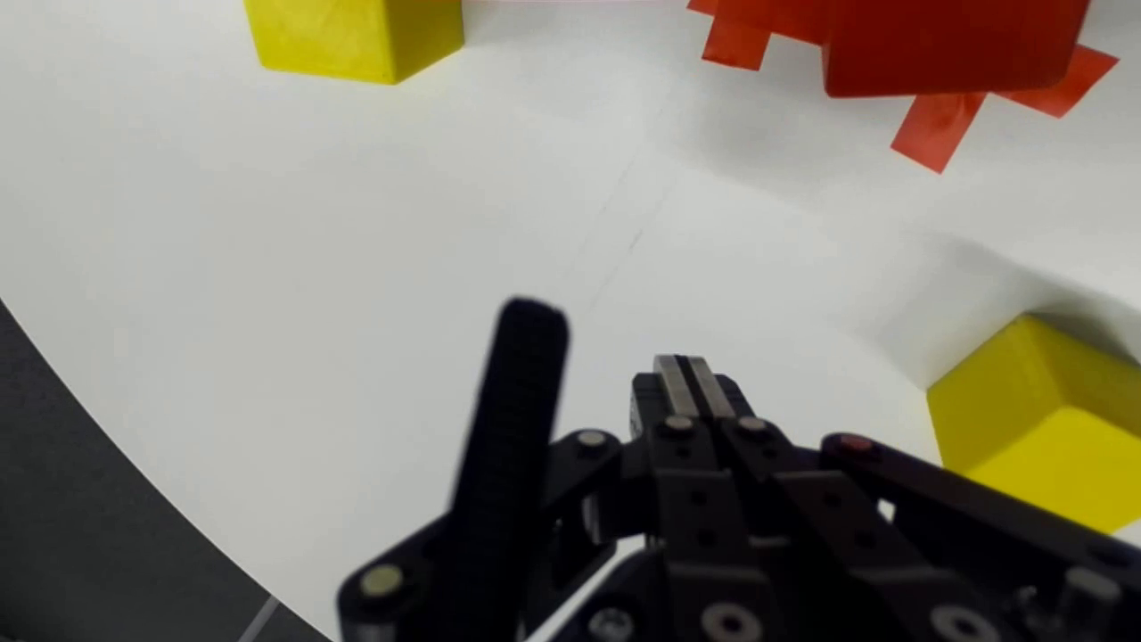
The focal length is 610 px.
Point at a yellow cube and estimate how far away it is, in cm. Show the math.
Position in the image: (374, 41)
Edges: (255, 41), (463, 41)
Span in the image = 463 - 255 = 208 px
Real span ≈ 6.6 cm
Depth = focal length · real span / span in the image = 610 · 6.6 / 208 = 19.4 cm
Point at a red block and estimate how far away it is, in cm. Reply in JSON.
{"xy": [913, 47], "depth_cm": 13.9}
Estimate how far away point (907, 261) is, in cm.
21.9
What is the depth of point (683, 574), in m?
0.08
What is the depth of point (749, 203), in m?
0.22
